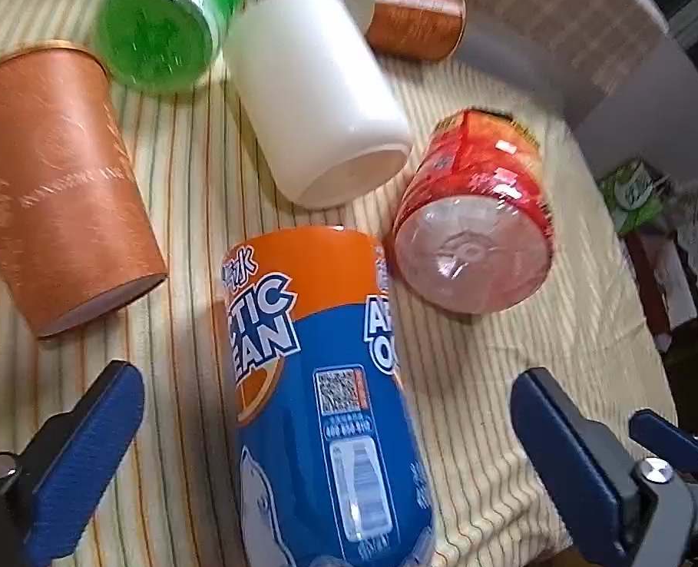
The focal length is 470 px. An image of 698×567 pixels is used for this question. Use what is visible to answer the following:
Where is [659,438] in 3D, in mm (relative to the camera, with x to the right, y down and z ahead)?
(170, 88, 209)

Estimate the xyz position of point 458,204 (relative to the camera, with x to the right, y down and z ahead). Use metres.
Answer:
(0.050, -0.036, 0.212)

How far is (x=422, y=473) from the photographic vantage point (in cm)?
14.9

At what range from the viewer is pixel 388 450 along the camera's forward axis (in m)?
0.140

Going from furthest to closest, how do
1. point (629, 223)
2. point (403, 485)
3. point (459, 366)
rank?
1. point (629, 223)
2. point (459, 366)
3. point (403, 485)

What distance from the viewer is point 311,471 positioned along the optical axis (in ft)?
0.432

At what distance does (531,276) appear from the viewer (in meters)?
0.228

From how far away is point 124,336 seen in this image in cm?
16.9

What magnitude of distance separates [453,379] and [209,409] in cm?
13.9

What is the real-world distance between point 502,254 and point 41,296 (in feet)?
0.646

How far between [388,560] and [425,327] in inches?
5.98

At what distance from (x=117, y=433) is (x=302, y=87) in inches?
6.50

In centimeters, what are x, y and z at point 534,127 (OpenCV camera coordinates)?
(19.5, -15.7, 44.6)

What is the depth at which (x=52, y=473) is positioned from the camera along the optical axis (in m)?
0.067

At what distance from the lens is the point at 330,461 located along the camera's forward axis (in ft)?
0.436

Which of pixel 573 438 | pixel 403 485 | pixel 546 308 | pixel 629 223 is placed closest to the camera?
pixel 573 438

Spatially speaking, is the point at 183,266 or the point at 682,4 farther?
the point at 682,4

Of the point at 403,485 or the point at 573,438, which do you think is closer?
the point at 573,438

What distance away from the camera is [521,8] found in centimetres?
38.2

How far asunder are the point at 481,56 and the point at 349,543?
1.533 feet

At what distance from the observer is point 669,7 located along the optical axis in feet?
4.397

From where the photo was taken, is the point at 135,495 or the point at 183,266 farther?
the point at 183,266

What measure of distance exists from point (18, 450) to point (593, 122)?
760mm
